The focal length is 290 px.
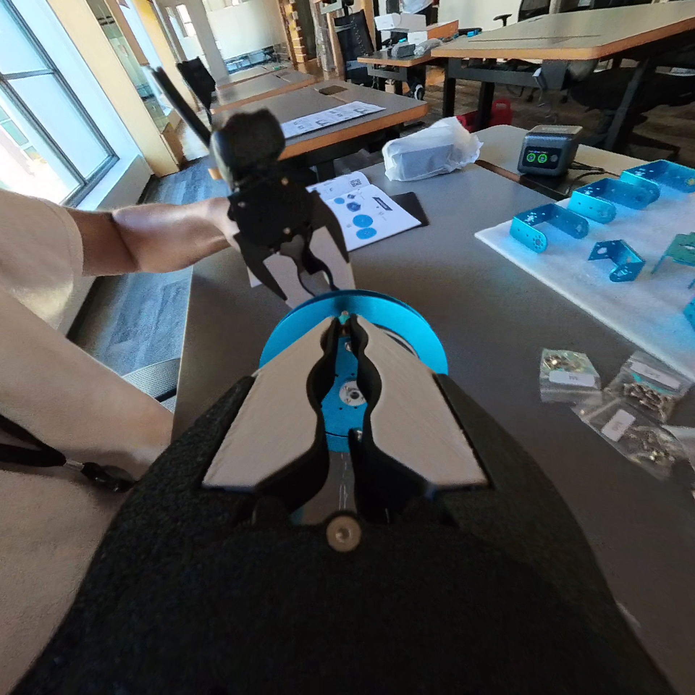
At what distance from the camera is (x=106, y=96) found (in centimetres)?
336.8

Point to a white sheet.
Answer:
(564, 286)

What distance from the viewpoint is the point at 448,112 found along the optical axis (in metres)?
2.384

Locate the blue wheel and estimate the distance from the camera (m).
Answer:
[340, 417], 0.176 m

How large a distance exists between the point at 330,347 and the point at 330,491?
0.538 ft

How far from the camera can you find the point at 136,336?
5.625 feet

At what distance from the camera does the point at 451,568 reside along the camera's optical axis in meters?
0.047

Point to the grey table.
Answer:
(470, 270)

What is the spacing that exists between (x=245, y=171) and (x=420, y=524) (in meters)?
0.218

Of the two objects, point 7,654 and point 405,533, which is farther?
point 7,654

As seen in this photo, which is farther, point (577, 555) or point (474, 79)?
point (474, 79)

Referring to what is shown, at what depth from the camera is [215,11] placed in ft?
15.592

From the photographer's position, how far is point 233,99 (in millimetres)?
2150

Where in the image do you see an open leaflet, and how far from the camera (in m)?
[379, 214], 0.514 m

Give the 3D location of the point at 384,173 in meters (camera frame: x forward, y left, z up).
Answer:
(0.629, -0.080, 0.374)

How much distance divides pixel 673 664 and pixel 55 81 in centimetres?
527.6

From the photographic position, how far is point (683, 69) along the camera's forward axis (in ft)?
5.067

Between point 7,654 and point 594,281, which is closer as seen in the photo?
point 7,654

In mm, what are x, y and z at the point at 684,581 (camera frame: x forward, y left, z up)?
(163, -188, -131)

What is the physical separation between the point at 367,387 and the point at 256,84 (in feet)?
10.803

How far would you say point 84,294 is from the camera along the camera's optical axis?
2.047 m
